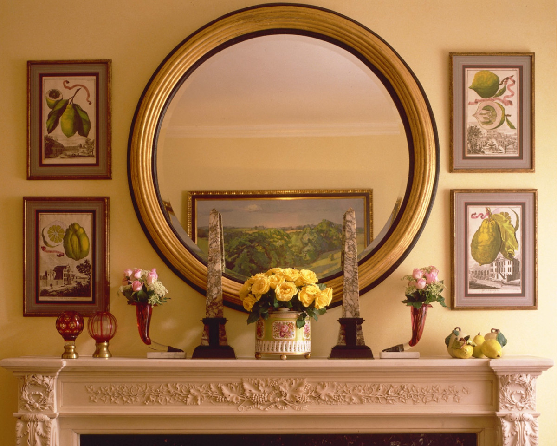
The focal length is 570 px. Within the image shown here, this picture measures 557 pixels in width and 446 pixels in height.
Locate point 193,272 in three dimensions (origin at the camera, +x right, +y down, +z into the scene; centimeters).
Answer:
(-41, 24, 274)

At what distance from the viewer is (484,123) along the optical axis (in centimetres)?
280

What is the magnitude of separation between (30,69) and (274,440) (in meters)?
2.15

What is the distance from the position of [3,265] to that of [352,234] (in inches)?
67.7

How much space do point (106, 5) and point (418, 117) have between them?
1.67 metres

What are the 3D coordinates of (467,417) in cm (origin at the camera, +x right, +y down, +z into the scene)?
(85, 87, 254)

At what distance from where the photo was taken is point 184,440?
2574 millimetres

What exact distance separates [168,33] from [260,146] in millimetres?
739

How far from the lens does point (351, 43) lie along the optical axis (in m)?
2.81

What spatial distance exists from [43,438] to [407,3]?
8.79 feet

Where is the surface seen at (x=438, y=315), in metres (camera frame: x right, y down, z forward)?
(0.78, 0.45, 2.76)

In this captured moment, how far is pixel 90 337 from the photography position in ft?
9.09

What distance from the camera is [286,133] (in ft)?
9.25

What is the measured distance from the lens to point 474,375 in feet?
8.21

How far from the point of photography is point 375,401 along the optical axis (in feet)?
8.20

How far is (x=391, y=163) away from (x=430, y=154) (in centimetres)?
19

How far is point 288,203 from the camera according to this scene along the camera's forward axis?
2.78m

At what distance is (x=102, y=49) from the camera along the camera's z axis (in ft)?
9.39
